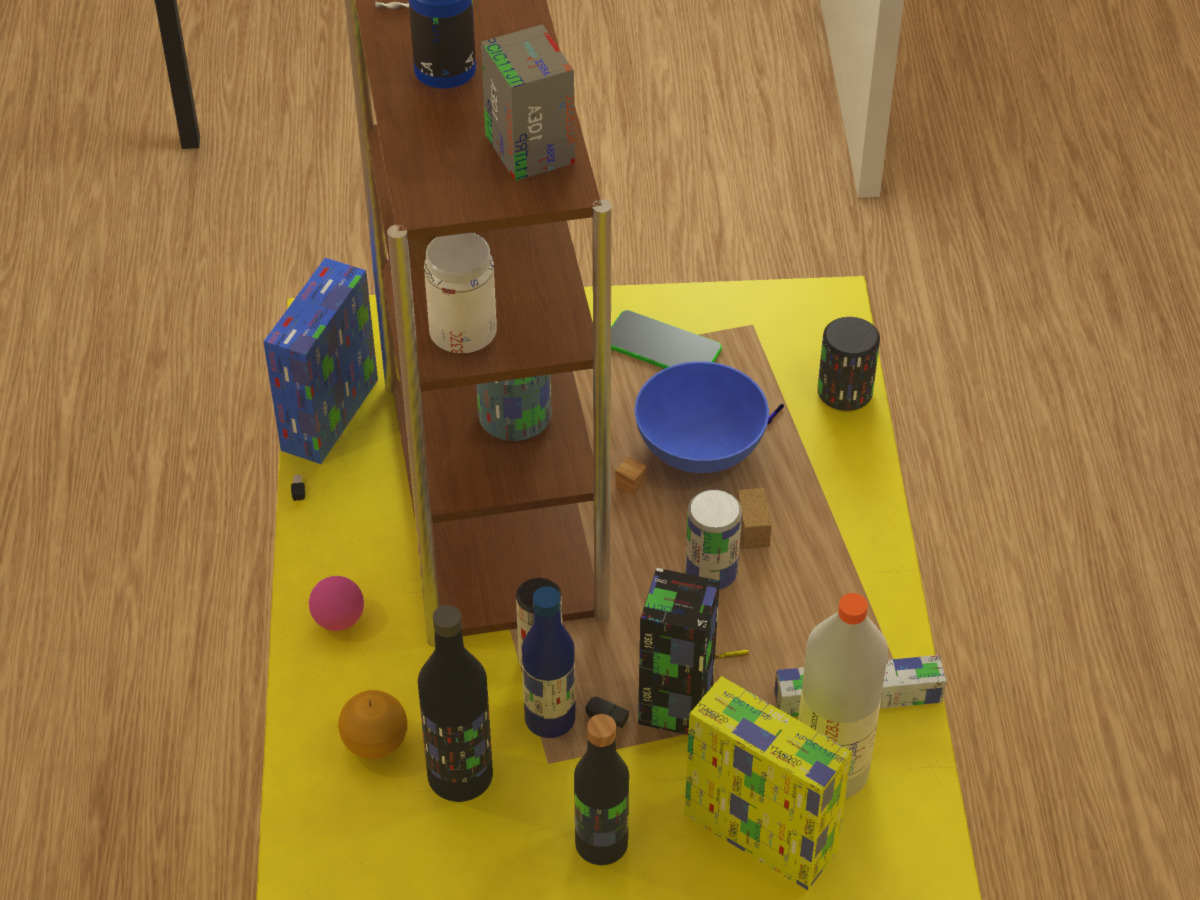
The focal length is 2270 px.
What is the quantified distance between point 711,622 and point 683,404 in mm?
502

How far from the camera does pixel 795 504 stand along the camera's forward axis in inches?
114.00

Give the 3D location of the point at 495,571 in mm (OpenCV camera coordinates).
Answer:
(-129, 150, 2806)

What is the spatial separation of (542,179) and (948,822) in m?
0.881

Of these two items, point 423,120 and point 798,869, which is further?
point 798,869

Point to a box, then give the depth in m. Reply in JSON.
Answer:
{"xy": [765, 782], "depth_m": 2.433}

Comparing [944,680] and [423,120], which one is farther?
[944,680]

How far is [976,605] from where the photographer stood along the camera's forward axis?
139.66 inches

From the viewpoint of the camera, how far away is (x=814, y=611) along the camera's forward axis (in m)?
2.783

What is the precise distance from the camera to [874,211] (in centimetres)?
414.3

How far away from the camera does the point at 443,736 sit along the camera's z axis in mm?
2506

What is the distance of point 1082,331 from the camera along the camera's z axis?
3.941 meters

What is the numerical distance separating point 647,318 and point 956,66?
1.561 m

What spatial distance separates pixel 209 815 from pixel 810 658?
119.9 centimetres

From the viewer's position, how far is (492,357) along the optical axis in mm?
2437

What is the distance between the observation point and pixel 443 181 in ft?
7.528

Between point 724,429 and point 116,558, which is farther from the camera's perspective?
point 116,558

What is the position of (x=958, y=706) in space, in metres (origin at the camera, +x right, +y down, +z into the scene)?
(0.540, 0.386, 3.421)
